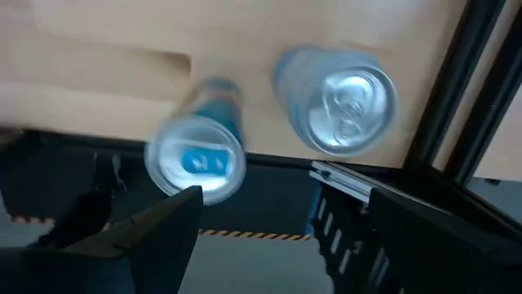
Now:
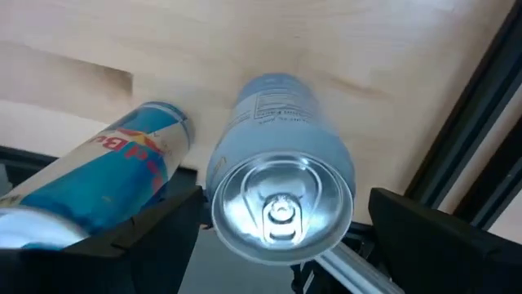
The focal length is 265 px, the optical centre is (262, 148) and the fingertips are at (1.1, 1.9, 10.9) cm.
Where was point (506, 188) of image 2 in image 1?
[492, 116]
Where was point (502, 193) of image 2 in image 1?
[489, 122]
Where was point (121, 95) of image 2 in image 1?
[180, 76]
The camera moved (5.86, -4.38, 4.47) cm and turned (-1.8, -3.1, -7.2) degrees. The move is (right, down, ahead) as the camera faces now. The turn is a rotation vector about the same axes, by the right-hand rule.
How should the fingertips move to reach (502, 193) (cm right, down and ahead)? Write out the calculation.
Same point in image 1: (489, 122)
Lens distortion: small
Without the rotation = (489, 122) rotated by (1.8, 3.1, 7.2) degrees = (518, 143)
Parallax in y = 143 - 193 = -50 px
Pixels from centre = 143 - 148 = -5 px
Depth = (focal length * move down - pixels from centre * move ahead) / parallax = (265 * (-4.38) - (-5) * 4.47) / (-50) = (-1160.7 - (-22.35)) / (-50) = -1138.35 / (-50) = 22.8 cm
Right of the camera ~ 20.9 cm
Down from the camera ~ 3.9 cm
Offset = (right, down, depth) - fingertips = (20.9, 3.9, 22.8) - (1.1, 1.9, 10.9) = (19.8, 2.0, 11.9) cm
Between the fingers? no
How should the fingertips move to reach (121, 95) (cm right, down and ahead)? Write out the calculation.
Same point in image 1: (180, 76)
Lens distortion: small
Without the rotation = (180, 76) rotated by (1.8, 3.1, 7.2) degrees = (205, 59)
Parallax in x = 205 - 121 = 84 px
Pixels from centre = 205 - 262 = -57 px
Depth = (focal length * move right - pixels from centre * move ahead) / parallax = (265 * 5.86 - (-57) * 4.47) / 84 = (1552.9 - (-254.79)) / 84 = 1807.69 / 84 = 21.5 cm
Right of the camera ~ -11.6 cm
Down from the camera ~ -4.4 cm
Offset = (right, down, depth) - fingertips = (-11.6, -4.4, 21.5) - (1.1, 1.9, 10.9) = (-12.7, -6.3, 10.6) cm
Between the fingers? no
